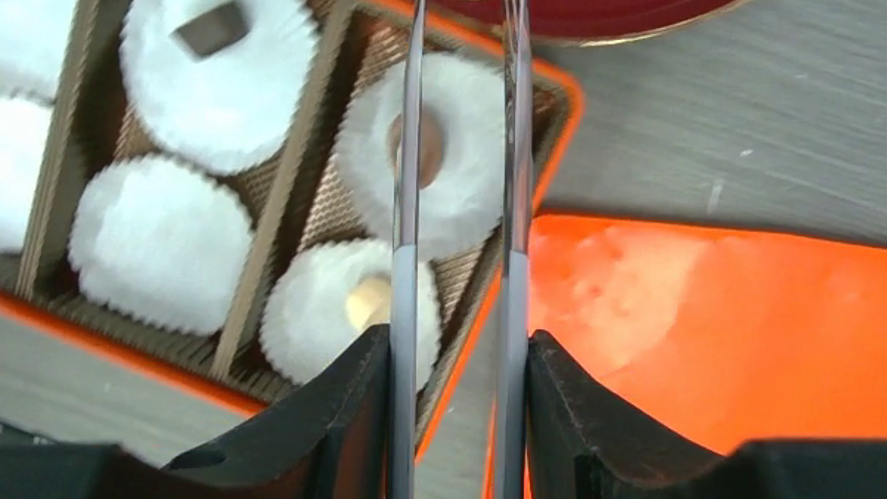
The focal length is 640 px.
[request] Taking the dark block seen at (213,30) as the reference point, is the orange lid seen at (810,329) to the right or to the left in the picture?
a. right
b. left
[reply] a.
[request] Is advancing the gripper 8.5 inches enough to take its fingertips past the orange lid seen at (810,329)?
a. No
b. Yes
[reply] b.
[request] Assuming the orange lid seen at (810,329) stays put, should the dark block seen at (213,30) be carried down or up in the picture to reach it?
a. down
b. up
[reply] a.
